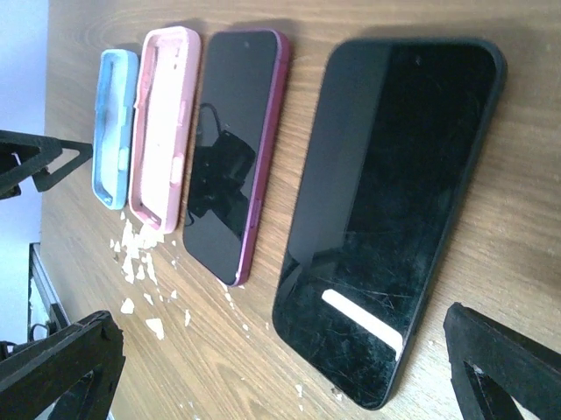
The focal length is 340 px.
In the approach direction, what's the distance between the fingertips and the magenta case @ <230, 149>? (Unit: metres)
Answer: 0.124 metres.
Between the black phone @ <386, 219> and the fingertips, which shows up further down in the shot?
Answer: The fingertips.
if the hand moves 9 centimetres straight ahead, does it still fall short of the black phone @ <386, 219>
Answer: No.
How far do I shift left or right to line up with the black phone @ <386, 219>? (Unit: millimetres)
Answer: 40 millimetres right.
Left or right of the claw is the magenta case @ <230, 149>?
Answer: Left.
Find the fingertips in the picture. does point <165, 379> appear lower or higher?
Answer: Lower.
